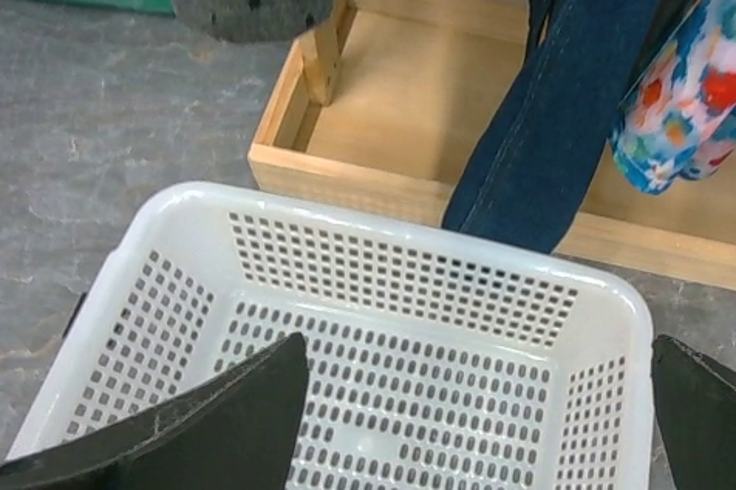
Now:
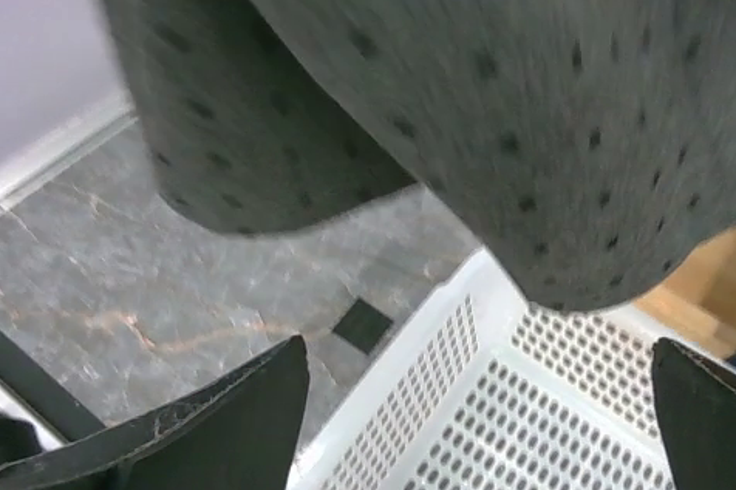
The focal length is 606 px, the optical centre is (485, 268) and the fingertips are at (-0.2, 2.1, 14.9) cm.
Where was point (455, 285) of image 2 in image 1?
[126, 246]
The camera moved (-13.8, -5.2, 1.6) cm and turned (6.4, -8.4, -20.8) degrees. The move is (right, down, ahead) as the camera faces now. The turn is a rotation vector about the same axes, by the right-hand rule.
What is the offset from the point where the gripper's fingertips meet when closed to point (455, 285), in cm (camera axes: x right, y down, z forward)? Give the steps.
In image 1: (126, 246)
Lens distortion: small
Corrected for the turn = (126, 246) rotated by (-6.4, 8.4, 20.8) degrees = (254, 210)
Parallax in x = 254 - 455 = -201 px
Pixels from centre = 254 - 485 = -231 px
Depth = (focal length · move right - pixels from centre · move ahead) / parallax = (606 · (-13.8) - (-231) · 1.6) / (-201) = (-8362.8 - (-369.6)) / (-201) = -7993.2 / (-201) = 39.8 cm
Right of the camera = (x - centre x) · depth / focal length = (455 - 485) · 39.8 / 606 = -2.0 cm
Down from the camera = (y - centre y) · depth / focal length = (285 - 268) · 39.8 / 606 = 1.1 cm
Offset = (right, down, depth) - fingertips = (-2.0, 1.1, 39.8) - (-0.2, 2.1, 14.9) = (-1.8, -1.0, 24.9) cm
Between the fingers? no
